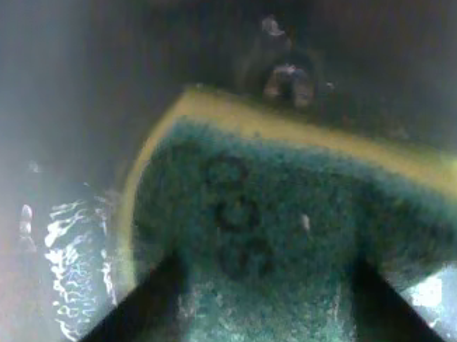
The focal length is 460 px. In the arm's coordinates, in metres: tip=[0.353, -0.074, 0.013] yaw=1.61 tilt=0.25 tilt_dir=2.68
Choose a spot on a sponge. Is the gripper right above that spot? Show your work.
Sponge: at (290, 220)
Where the gripper would land: (264, 283)
Offset right in the picture: about 0.004 m
Offset up in the picture: about 0.020 m
Picture right, in the arm's axes = (cos(yaw), sin(yaw)) = (cos(1.61), sin(1.61)) = (-0.039, 0.999)
Picture up, in the arm's axes = (-sin(yaw), cos(yaw)) = (-0.999, -0.039)
Move = offset right * picture right + offset up * picture up = 0.004 * (-0.039, 0.999) + 0.020 * (-0.999, -0.039) = (-0.020, 0.003) m
New position = tip + move = (0.353, -0.074) + (-0.020, 0.003) = (0.333, -0.071) m
Length of the move = sqrt((-0.020)^2 + 0.003^2) = 0.02022 m
Lined up (within 0.02 m)? 0.02022 >= 0.02, so no
